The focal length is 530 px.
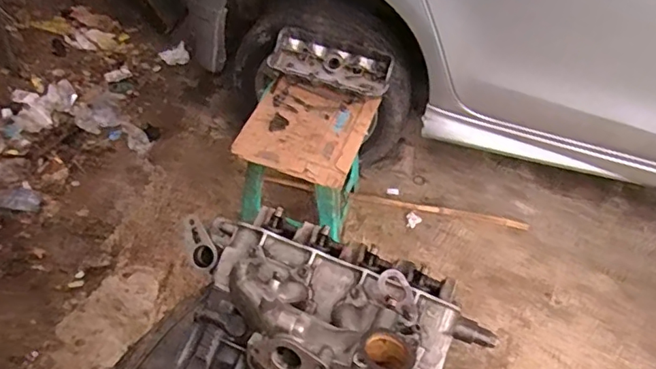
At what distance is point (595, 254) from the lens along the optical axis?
165.1cm

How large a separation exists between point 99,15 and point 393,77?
1.263 m

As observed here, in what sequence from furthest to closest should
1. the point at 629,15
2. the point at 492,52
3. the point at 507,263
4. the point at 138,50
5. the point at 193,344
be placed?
the point at 138,50 > the point at 507,263 > the point at 492,52 > the point at 629,15 > the point at 193,344

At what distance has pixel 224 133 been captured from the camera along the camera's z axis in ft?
6.095

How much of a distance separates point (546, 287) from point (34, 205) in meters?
1.542

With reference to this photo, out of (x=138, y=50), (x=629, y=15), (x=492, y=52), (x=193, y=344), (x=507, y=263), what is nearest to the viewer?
(x=193, y=344)

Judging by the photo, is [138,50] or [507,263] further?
[138,50]

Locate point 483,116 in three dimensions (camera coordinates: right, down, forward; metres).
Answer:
(0.444, -0.193, 1.503)

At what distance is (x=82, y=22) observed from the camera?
6.483 feet

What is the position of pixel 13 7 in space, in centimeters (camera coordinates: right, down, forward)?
(-97.8, -55.1, 163.6)

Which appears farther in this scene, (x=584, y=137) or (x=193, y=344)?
(x=584, y=137)

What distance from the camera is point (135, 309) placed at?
1467 mm

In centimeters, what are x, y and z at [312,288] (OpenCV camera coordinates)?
(-2.0, 13.4, 67.9)

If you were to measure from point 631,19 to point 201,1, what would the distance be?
1.171 m

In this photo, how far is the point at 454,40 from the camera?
55.19 inches

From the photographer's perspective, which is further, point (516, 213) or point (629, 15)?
point (516, 213)

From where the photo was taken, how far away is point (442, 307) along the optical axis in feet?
2.185

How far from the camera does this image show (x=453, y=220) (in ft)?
5.533

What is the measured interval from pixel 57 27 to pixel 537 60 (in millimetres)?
1678

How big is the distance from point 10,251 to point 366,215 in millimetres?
1043

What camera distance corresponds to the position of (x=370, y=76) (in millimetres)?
1408

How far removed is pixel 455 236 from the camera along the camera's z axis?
165.9cm

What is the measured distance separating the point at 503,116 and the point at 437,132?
0.188 meters
